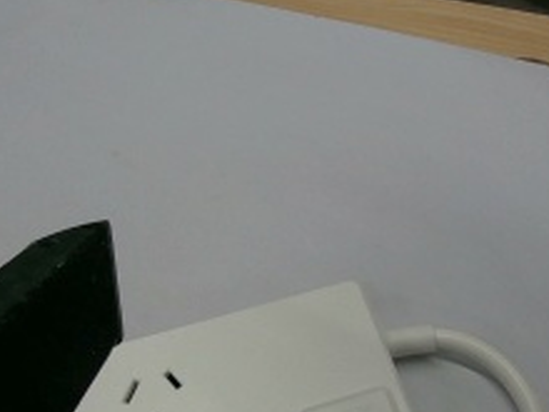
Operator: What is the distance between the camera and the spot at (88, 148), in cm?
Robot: approx. 31.0 centimetres
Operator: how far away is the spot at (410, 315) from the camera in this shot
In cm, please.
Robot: approx. 20.7 centimetres
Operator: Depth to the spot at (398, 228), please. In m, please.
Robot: approx. 0.238 metres
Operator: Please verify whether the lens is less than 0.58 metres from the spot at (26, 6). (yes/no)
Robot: yes
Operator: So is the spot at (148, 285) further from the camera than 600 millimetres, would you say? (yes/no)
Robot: no
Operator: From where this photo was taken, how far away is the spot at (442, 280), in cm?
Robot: approx. 21.5 centimetres
